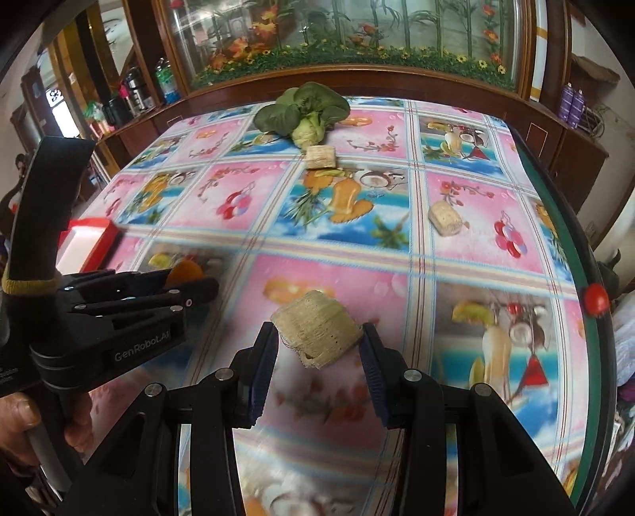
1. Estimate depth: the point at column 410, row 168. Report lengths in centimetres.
25.0 centimetres
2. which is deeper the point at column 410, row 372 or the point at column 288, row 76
the point at column 288, row 76
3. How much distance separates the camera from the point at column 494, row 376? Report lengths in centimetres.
11.8 centimetres
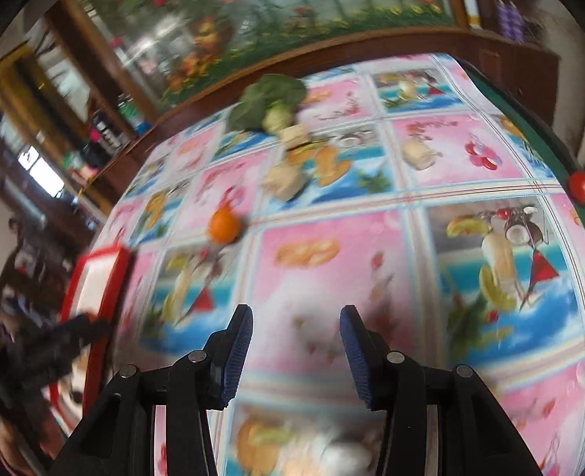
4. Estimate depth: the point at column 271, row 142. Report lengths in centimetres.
32.5 centimetres
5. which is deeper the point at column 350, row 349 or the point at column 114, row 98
the point at column 114, row 98
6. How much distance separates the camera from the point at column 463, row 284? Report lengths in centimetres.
12.9 centimetres
